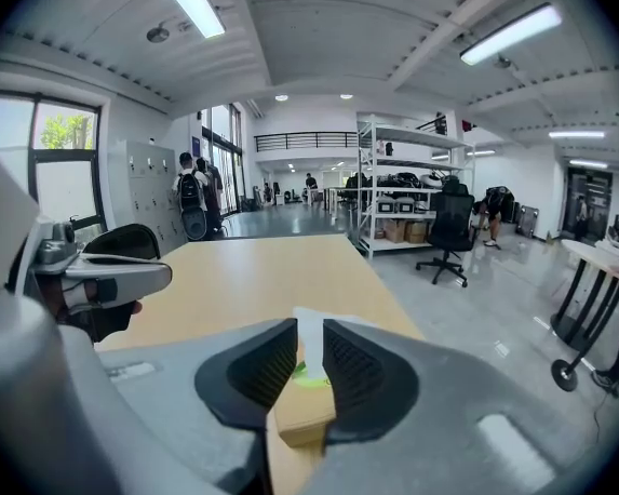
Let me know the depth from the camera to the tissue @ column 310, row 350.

I'd estimate 0.17 m.

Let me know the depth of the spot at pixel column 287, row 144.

I'd estimate 4.49 m.

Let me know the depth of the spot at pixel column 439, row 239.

I'd estimate 1.50 m.

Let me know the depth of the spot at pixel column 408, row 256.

I'd estimate 2.17 m.

